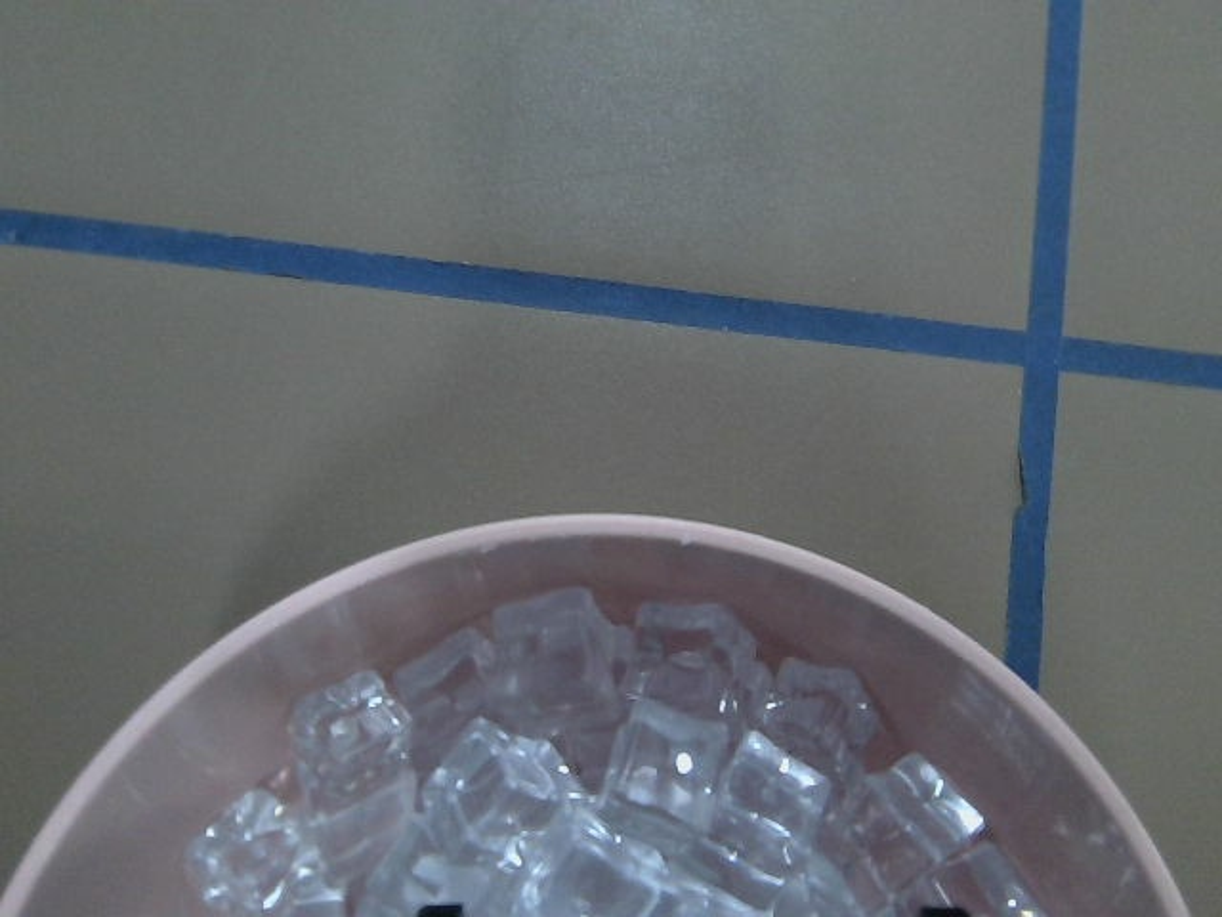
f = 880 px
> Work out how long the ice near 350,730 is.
Approx. 0.038 m.
